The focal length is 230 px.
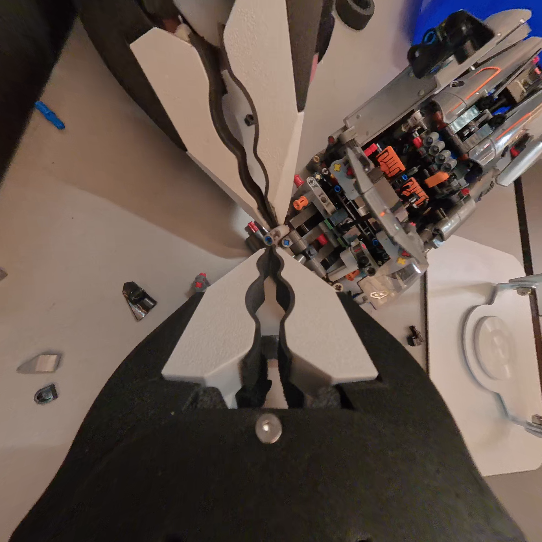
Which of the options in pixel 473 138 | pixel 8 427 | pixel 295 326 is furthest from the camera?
pixel 473 138

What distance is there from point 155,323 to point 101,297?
3.4 centimetres

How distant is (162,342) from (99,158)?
0.142 metres

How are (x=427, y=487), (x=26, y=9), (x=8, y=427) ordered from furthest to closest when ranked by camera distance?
1. (x=26, y=9)
2. (x=8, y=427)
3. (x=427, y=487)

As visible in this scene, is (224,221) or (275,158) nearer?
(275,158)

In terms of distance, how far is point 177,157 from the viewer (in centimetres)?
16.4

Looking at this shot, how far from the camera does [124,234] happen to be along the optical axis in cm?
14.5

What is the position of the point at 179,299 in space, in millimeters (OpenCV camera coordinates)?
(-60, 19, 149)

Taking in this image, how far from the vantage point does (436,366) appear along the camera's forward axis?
0.684 feet

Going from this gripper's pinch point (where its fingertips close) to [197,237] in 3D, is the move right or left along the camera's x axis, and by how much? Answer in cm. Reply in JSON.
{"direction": "left", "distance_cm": 5.2}

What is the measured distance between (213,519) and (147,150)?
0.622ft

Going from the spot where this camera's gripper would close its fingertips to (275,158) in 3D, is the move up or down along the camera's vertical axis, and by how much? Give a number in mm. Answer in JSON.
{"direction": "up", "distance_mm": 41}

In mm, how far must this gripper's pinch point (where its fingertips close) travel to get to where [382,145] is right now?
119

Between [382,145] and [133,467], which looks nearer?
[133,467]

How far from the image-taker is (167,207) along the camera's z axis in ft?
0.513

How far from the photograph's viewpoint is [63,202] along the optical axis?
136 mm

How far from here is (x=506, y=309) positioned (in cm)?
25.3

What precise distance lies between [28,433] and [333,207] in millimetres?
210

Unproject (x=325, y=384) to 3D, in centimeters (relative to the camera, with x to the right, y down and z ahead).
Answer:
(1.6, 3.3, 6.5)

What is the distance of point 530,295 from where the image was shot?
0.285 m

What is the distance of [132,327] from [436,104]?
0.263 m

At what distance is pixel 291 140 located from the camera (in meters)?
0.107

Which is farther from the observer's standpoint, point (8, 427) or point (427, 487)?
point (8, 427)

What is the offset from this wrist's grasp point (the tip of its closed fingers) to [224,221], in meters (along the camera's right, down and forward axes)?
(-0.035, -0.022, 0.016)

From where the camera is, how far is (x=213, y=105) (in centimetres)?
10.3

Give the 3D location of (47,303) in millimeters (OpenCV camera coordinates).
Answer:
(-123, 18, 126)

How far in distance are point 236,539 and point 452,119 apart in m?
0.245
